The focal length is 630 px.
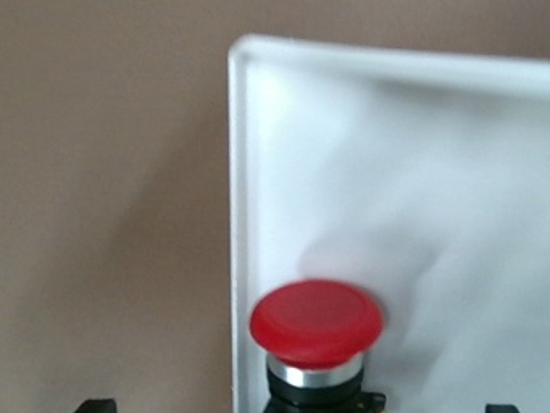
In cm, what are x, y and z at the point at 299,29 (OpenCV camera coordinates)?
(1.3, -9.1, 32.0)

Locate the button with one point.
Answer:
[315, 408]

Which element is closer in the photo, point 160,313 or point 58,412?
point 160,313

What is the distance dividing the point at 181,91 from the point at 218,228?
0.266 feet

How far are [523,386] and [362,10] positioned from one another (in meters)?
0.192

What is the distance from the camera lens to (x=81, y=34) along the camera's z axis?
0.355 metres

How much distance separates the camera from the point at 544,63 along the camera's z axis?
29.0 centimetres

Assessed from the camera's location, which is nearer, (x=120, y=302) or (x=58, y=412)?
(x=120, y=302)

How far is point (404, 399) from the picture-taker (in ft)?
0.752

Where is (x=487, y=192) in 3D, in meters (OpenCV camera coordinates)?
(0.069, -0.004, 0.195)

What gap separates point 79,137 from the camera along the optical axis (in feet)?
1.236

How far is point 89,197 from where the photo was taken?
1.274ft

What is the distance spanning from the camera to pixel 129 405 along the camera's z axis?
43.3cm

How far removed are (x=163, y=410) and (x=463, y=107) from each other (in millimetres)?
319

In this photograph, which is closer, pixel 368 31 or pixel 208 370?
pixel 368 31

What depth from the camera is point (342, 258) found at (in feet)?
0.712

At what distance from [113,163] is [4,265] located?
0.368ft

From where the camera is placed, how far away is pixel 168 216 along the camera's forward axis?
1.237ft
